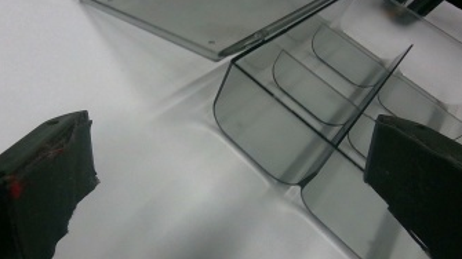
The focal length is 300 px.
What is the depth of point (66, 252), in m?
0.113
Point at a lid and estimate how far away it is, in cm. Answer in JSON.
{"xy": [214, 3], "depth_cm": 24.7}
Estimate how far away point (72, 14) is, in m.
0.195
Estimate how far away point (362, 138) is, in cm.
19.1
